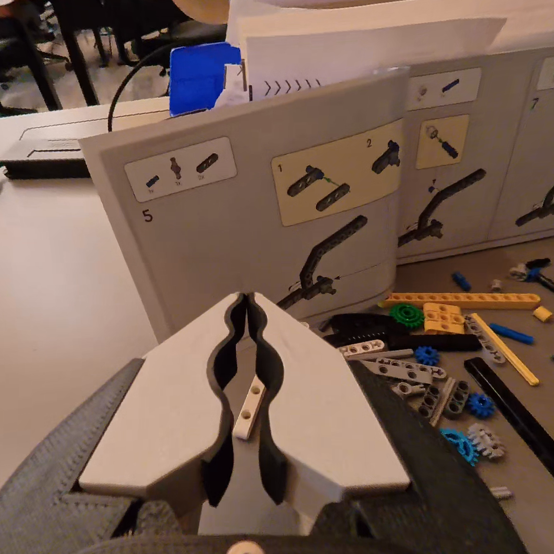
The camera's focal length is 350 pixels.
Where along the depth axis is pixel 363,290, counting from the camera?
About 23.6 cm from the camera.
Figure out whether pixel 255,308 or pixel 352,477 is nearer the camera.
The closer one is pixel 352,477.
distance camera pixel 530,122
The depth is 26.0 cm.
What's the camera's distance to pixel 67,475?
That's 5.8 cm.
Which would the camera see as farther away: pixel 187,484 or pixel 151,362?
I think pixel 151,362.
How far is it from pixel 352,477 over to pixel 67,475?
approx 5.4 cm
